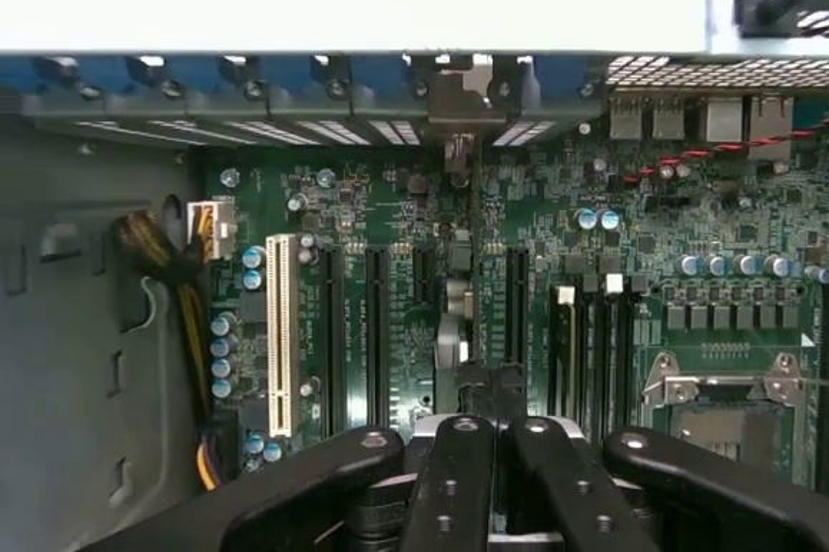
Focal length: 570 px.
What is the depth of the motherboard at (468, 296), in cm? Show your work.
True span ≈ 27.6 cm
Edges: (212, 288), (828, 309)
Apparent span = √((828 − 212)² + (309 − 288)²) = 616 px
Depth = focal length × true span / apparent span = 570 × 27.6 / 616 = 25.5 cm
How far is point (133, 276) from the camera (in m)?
0.20
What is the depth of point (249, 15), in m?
0.10
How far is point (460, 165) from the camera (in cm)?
23.3
